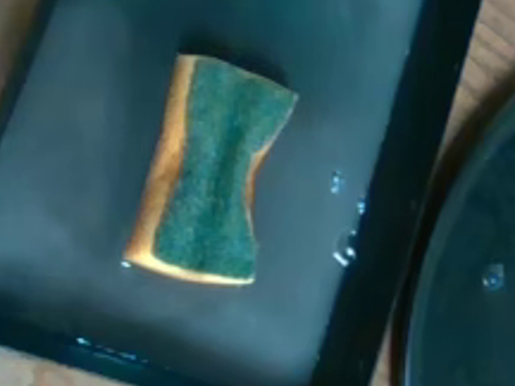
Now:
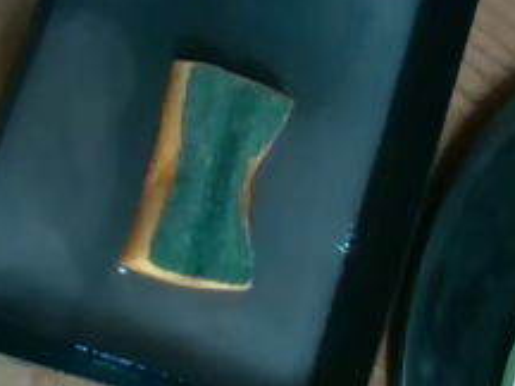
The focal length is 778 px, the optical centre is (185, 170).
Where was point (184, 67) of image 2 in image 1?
[188, 61]
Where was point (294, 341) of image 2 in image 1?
[297, 337]
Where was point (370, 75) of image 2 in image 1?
[374, 69]
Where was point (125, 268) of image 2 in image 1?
[128, 262]
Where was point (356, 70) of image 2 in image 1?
[360, 64]
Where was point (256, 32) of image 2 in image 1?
[260, 26]
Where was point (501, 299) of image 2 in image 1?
[505, 294]
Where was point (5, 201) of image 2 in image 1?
[9, 194]
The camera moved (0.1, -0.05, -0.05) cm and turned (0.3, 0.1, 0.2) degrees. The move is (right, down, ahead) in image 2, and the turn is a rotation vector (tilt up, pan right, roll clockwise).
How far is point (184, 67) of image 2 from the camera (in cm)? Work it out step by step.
Match in image 1: (188, 61)
Lens distortion: small
Without the rotation = (188, 61) rotated by (-0.3, -0.1, -0.2) degrees = (186, 65)
Shift in x = 186 - 184 = 2 px, too small to triangulate
Depth by eye ≈ 33.0 cm
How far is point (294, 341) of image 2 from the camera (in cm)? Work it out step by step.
Match in image 1: (297, 337)
Lens distortion: small
Without the rotation = (297, 337) rotated by (-0.3, -0.1, -0.2) degrees = (296, 341)
Shift in x = 296 - 294 = 2 px, too small to triangulate
Depth by eye ≈ 36.3 cm
